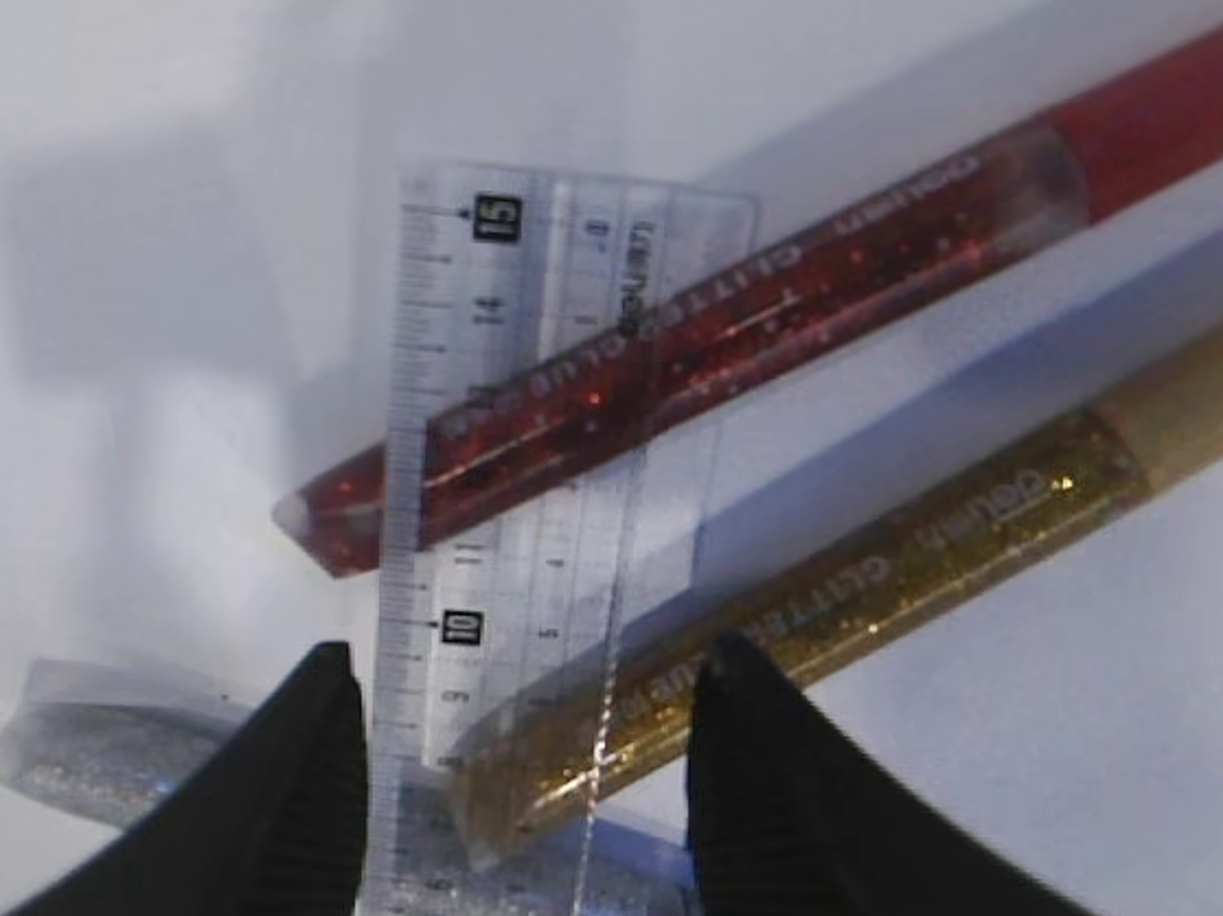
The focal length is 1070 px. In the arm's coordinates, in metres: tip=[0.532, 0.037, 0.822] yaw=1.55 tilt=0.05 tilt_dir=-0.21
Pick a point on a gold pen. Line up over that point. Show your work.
Gold pen: at (1134, 441)
Where the gripper would land: (521, 594)
Gap right in the picture ≈ 0.071 m
Gap up in the picture ≈ 0.020 m
Picture right, in the arm's axes = (cos(yaw), sin(yaw)) = (cos(1.55), sin(1.55)) = (0.021, 1.000)
Picture up, in the arm's axes = (-sin(yaw), cos(yaw)) = (-1.000, 0.021)
Move = gap right × picture right + gap up × picture up = 0.071 × (0.021, 1.000) + 0.020 × (-1.000, 0.021) = (-0.019, 0.071) m
Goal = tip + move = (0.532, 0.037) + (-0.019, 0.071) = (0.513, 0.108) m
Distance to move = √((-0.019)² + 0.071²) = 0.073 m
Lined up before the move (within 0.02 m)? 0.073 ≥ 0.02, so no
